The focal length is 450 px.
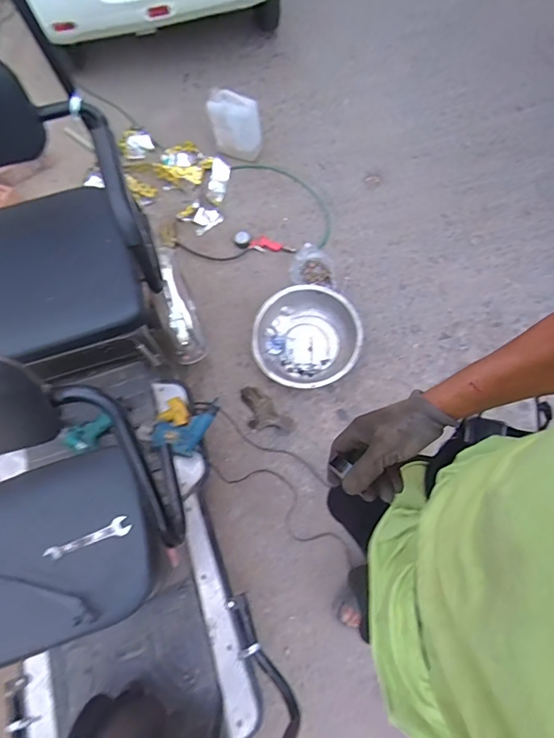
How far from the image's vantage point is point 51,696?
117.7 centimetres

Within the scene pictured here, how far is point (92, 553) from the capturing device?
0.867 m

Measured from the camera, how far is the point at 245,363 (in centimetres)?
160.8

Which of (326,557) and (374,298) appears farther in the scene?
(374,298)

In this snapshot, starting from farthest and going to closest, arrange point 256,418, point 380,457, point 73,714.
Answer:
point 256,418 → point 73,714 → point 380,457

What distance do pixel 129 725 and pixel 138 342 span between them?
0.821 metres

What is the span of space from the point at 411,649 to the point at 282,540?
99.4cm

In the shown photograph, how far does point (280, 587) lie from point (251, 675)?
26.6 cm

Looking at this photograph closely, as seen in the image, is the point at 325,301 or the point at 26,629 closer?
the point at 26,629

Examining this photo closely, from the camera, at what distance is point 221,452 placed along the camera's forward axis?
148.4 cm

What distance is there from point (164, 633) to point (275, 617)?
339 mm

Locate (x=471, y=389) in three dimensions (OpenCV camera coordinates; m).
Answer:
(0.211, 0.021, 0.479)

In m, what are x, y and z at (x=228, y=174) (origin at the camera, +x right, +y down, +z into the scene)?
(-0.210, -0.858, 1.942)

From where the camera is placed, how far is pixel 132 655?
3.878ft

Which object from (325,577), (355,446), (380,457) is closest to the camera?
(380,457)

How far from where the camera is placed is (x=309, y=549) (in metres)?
1.411

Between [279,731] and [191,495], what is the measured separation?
703mm

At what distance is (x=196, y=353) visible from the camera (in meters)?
1.442

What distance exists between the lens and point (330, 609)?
4.499 feet

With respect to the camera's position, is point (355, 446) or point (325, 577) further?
point (325, 577)

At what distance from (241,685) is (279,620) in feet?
0.791

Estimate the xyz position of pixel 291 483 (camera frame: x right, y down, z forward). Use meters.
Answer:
(0.048, 0.375, 1.487)

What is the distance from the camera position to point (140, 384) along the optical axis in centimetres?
138.2
